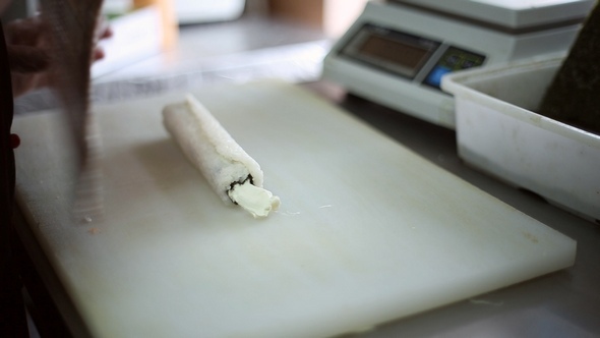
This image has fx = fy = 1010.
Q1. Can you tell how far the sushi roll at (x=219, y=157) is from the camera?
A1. 38.6 inches

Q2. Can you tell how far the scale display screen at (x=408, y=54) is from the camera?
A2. 46.2 inches

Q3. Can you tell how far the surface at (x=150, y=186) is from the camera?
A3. 40.1 inches

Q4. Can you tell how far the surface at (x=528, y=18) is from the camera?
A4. 42.8 inches

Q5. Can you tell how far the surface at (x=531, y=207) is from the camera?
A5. 39.2 inches

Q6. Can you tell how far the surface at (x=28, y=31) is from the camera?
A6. 42.0 inches

